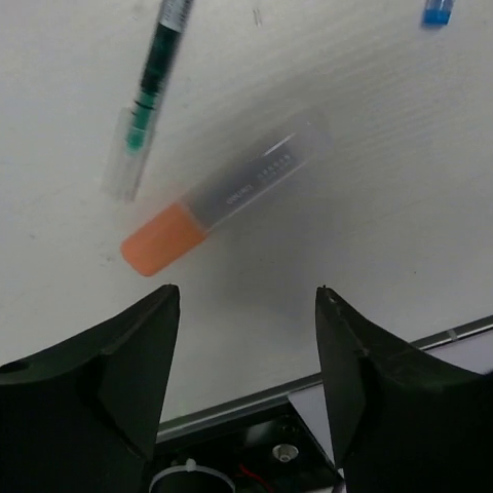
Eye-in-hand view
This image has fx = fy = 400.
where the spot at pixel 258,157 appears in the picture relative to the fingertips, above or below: above
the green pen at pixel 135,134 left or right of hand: left
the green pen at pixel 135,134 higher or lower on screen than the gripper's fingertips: higher
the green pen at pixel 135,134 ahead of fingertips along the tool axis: 2.9 in
